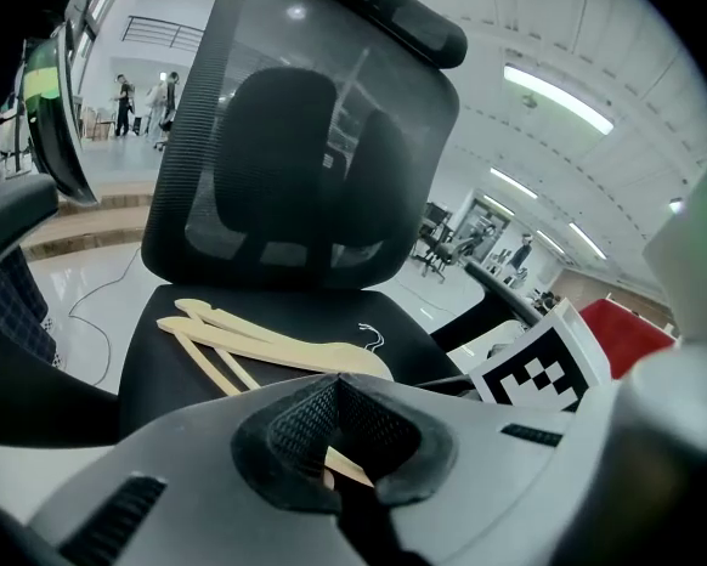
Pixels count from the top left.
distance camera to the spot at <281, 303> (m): 0.298
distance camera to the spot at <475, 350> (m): 1.491
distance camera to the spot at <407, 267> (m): 2.419
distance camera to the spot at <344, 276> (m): 0.388
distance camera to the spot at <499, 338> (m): 2.027
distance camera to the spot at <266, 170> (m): 0.201
